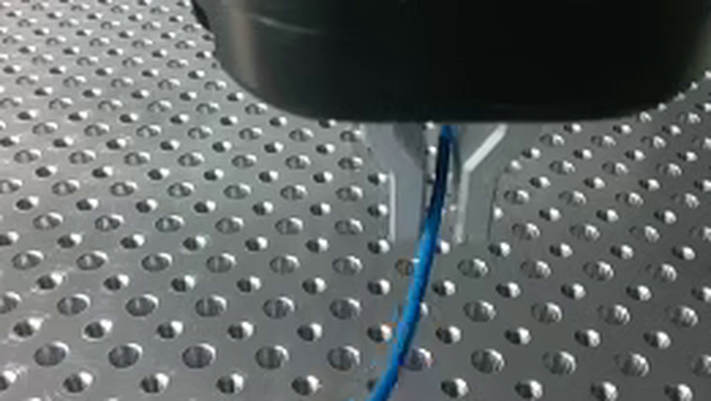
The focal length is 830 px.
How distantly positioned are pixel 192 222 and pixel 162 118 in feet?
0.243

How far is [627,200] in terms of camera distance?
0.300 meters

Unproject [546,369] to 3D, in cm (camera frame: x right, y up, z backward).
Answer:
(5.3, -4.7, -23.0)

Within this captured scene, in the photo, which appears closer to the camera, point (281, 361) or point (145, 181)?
point (281, 361)

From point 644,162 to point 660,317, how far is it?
8.8 cm

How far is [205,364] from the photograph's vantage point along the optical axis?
0.768 ft

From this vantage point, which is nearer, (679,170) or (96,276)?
(96,276)

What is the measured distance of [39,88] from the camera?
35.9 cm

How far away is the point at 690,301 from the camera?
0.253m

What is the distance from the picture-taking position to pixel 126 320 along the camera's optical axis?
0.245 meters

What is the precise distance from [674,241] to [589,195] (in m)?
0.035

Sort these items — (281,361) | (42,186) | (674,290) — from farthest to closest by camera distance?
1. (42,186)
2. (674,290)
3. (281,361)

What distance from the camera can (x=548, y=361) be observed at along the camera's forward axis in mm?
236

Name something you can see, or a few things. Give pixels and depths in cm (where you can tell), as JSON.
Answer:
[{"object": "thin blue cable", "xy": [407, 325]}, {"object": "perforated table", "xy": [64, 252], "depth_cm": 26.9}]

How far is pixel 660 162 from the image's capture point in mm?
318

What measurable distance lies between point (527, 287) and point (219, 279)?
96 millimetres

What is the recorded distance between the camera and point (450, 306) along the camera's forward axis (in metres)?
0.250

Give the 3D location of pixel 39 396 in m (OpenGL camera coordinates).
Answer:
(-0.083, -0.052, -0.221)
